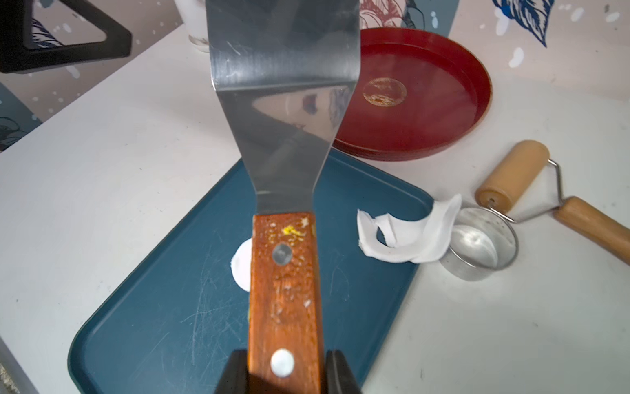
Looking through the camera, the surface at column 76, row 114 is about 49 cm away.
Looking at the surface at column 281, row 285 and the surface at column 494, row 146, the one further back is the surface at column 494, row 146.
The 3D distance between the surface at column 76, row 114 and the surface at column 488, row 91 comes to 71 cm.
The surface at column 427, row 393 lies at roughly 25 cm from the camera.
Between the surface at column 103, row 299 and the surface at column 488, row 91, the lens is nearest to the surface at column 103, row 299.
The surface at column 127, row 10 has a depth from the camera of 60 cm.
